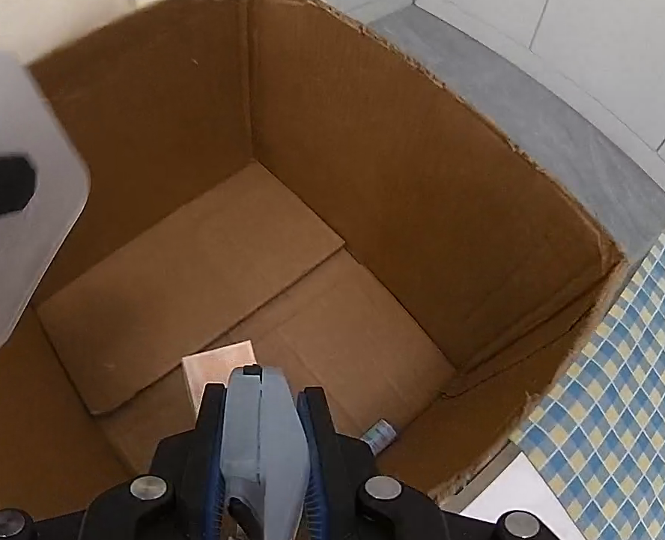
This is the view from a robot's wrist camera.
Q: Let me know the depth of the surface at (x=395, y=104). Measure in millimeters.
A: 260 millimeters
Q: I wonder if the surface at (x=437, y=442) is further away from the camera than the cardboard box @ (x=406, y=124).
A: No
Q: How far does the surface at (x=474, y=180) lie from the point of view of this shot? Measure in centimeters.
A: 24.9 centimeters
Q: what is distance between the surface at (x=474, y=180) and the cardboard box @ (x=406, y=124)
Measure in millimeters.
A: 53 millimeters
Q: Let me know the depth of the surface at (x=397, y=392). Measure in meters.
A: 0.366 meters
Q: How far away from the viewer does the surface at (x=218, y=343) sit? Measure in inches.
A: 14.4 inches
